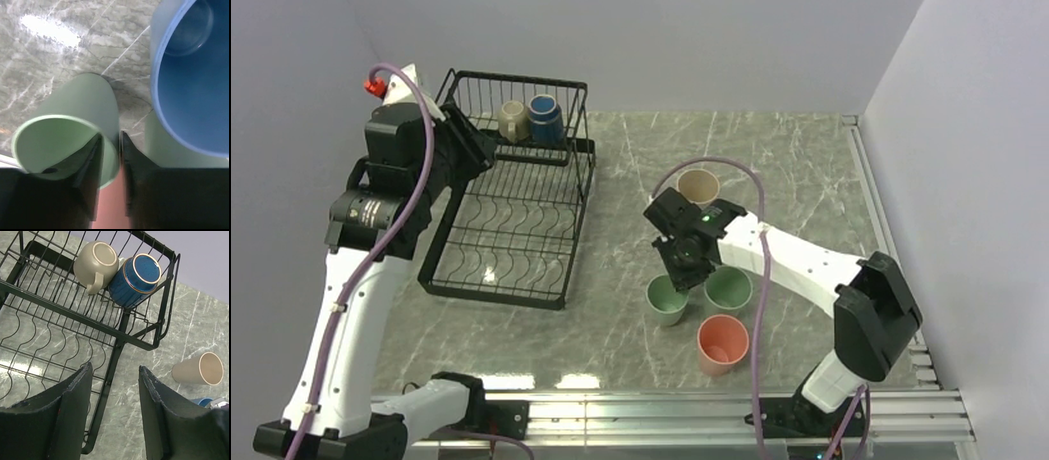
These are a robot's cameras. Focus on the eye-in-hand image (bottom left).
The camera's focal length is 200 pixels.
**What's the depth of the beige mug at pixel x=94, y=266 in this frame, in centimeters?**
Approx. 29.1cm

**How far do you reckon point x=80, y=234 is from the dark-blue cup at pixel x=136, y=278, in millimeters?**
Approx. 393mm

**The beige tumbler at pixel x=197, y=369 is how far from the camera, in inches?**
Approx. 19.4in

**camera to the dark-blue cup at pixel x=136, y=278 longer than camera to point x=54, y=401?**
Yes

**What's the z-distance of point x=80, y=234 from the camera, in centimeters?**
Approx. 57.7cm

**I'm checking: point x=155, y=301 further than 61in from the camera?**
No

